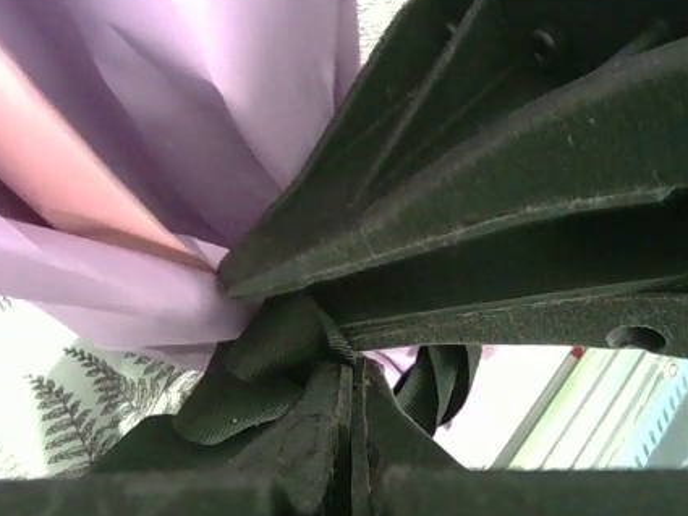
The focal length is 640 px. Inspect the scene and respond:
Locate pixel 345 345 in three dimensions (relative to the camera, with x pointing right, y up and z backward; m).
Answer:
(0.000, -0.018, -0.132)

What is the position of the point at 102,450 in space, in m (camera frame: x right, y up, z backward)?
(-0.073, -0.058, -0.189)

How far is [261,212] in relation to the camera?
152 millimetres

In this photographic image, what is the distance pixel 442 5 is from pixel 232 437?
0.103 m

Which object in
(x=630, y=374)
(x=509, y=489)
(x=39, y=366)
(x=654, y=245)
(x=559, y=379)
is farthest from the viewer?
(x=630, y=374)

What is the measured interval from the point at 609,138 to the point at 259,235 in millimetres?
76

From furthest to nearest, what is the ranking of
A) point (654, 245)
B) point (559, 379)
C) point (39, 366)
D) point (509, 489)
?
point (559, 379), point (39, 366), point (654, 245), point (509, 489)

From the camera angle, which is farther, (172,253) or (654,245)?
(172,253)

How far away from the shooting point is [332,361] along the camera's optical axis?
13.5 cm

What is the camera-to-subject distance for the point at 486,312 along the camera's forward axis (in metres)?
0.114

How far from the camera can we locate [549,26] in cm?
10.7

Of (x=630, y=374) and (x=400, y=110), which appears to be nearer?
(x=400, y=110)

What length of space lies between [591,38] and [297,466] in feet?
0.256

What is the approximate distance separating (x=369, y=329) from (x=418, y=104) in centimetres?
4.5

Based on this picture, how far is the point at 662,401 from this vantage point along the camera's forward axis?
0.449m

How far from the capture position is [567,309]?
0.109 m

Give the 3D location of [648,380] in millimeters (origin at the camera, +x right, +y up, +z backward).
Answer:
(209, -85, -429)

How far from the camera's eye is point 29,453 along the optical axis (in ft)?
0.576

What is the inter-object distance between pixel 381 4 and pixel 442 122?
13.2 cm

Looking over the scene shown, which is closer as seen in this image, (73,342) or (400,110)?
(400,110)

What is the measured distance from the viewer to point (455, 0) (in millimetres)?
127

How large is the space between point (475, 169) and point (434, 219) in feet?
0.037

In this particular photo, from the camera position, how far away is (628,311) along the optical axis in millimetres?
104
